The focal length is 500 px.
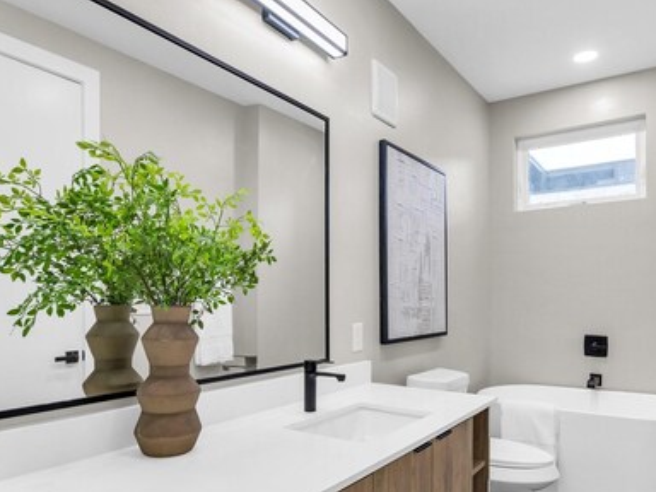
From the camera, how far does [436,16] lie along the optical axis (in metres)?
2.76

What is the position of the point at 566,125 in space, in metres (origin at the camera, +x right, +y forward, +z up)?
(1.70, 3.51, 0.85)

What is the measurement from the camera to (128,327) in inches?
50.2

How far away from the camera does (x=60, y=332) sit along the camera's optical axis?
1.19 m

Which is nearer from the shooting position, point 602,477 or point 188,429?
point 188,429

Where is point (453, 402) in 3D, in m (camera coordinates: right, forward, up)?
(0.46, 1.76, -0.58)

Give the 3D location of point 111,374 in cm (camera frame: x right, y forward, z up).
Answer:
(-53, 127, -32)

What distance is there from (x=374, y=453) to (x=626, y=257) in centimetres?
280

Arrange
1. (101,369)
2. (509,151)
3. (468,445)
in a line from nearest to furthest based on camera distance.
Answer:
(101,369) → (468,445) → (509,151)

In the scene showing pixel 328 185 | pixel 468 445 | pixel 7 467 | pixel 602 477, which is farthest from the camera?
pixel 602 477

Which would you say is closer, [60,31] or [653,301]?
[60,31]

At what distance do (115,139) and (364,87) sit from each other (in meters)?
1.36

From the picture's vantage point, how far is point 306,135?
2015mm

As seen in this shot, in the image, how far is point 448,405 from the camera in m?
1.70

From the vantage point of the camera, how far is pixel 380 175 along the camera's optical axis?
8.06 feet

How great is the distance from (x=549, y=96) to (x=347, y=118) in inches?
81.6

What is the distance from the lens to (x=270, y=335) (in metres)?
1.76

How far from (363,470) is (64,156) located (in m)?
0.98

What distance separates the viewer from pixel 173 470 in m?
1.10

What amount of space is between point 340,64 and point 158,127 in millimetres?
1053

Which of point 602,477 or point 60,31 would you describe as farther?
point 602,477

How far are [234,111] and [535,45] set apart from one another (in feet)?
7.02

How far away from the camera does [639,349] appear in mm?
3079
